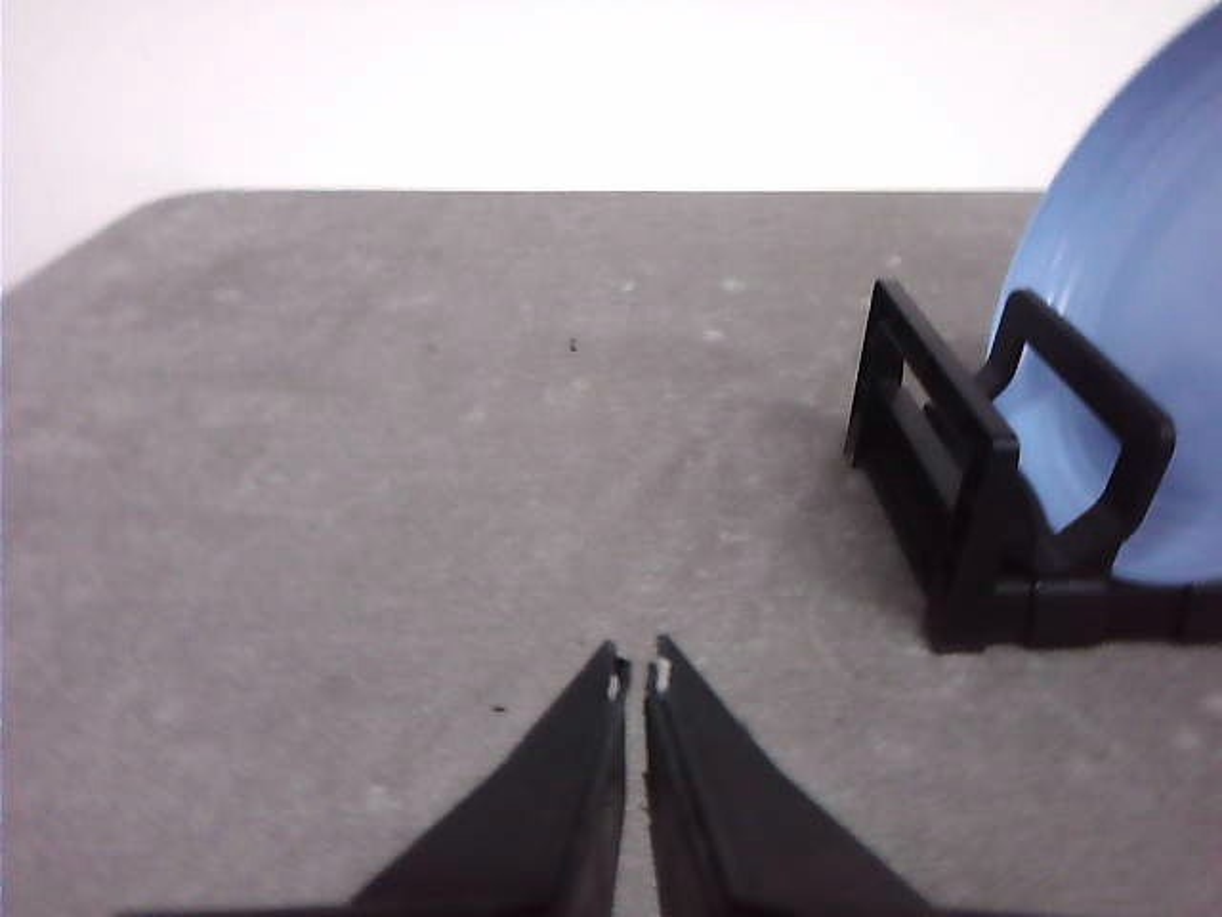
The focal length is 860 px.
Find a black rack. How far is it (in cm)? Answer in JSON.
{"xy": [1003, 577], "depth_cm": 27.9}
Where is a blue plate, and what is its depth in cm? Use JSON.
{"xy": [1121, 243], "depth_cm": 34.4}
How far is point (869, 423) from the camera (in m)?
0.357
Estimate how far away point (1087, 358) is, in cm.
28.8
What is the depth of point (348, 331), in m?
0.483
